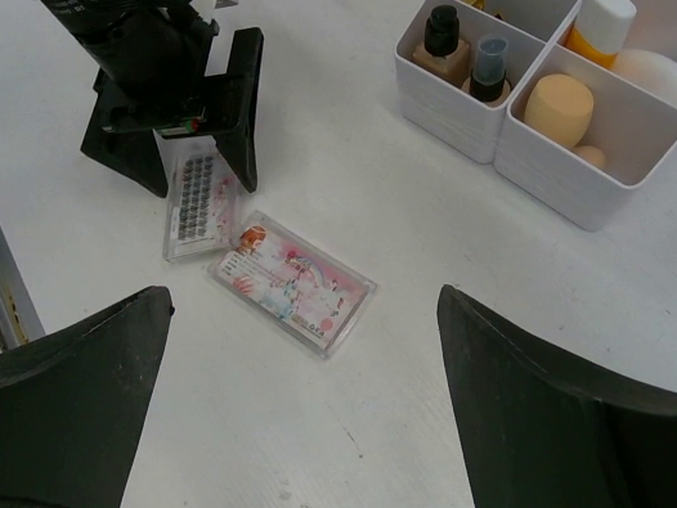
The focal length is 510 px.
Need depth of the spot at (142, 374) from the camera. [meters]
0.127 meters.
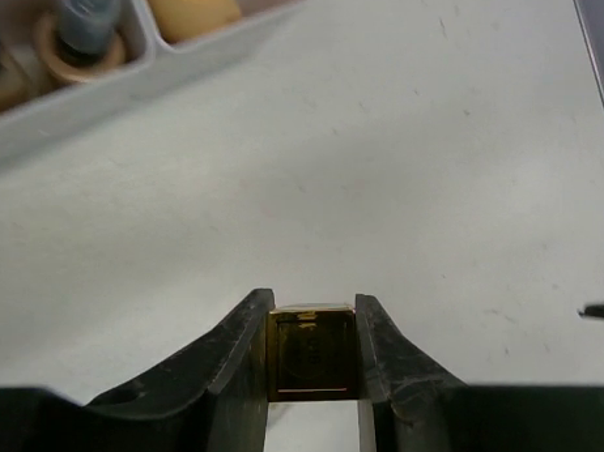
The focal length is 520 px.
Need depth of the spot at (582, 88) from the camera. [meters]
0.485 meters.
